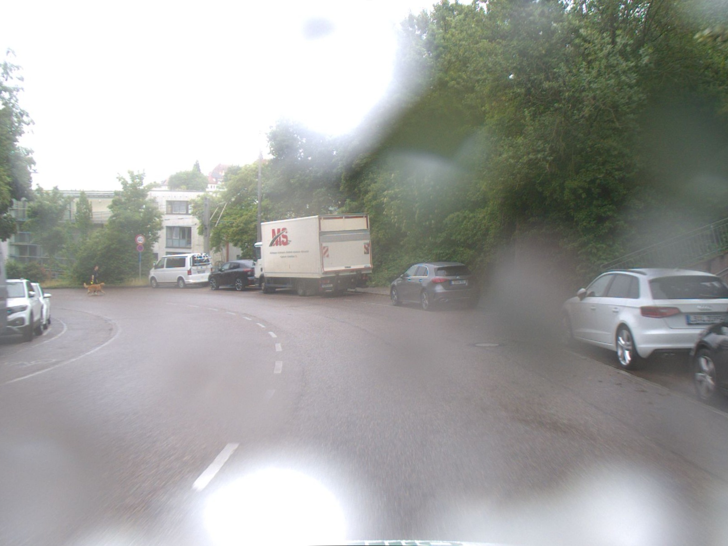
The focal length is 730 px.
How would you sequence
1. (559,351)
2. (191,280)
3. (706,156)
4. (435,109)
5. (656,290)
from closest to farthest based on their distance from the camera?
(656,290) → (559,351) → (706,156) → (435,109) → (191,280)

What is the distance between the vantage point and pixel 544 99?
74.1 ft

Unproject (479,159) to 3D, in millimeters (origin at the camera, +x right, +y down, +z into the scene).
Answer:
(3653, -3429, 23169)

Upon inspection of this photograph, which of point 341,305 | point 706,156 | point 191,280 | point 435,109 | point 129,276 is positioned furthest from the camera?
point 129,276

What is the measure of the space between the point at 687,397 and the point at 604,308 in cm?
350

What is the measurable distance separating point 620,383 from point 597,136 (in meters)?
12.3

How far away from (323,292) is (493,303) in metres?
12.2

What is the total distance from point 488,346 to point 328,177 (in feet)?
146

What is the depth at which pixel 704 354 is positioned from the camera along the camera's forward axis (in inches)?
333

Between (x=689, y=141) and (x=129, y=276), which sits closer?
(x=689, y=141)

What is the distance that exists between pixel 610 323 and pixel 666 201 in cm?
1085

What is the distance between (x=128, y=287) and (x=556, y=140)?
34436 mm

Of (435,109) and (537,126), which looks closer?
(537,126)

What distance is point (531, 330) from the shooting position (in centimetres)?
1603

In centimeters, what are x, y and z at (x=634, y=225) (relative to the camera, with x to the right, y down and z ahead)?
(777, -128, 2109)

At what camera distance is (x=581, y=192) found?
21.7 meters

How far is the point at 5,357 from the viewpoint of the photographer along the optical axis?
1389 centimetres

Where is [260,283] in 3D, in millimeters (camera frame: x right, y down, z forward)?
(-5301, 487, 37448)

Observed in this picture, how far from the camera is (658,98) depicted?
22.6 meters

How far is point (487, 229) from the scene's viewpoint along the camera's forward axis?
27867 mm

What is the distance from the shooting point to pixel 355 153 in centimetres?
4175

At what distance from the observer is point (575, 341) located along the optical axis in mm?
13329

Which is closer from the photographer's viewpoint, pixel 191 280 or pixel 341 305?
pixel 341 305
